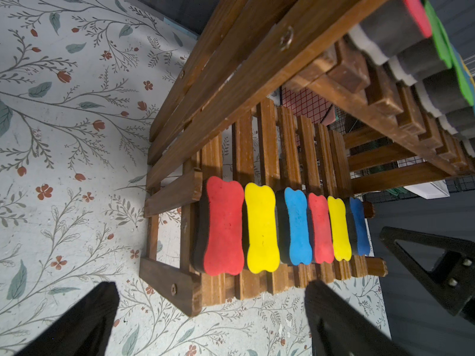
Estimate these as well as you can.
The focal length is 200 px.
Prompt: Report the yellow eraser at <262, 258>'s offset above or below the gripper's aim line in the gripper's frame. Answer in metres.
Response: down: 0.043m

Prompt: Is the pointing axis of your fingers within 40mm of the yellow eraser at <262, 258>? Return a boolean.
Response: false

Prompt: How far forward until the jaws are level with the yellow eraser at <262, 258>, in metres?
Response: 0.058m

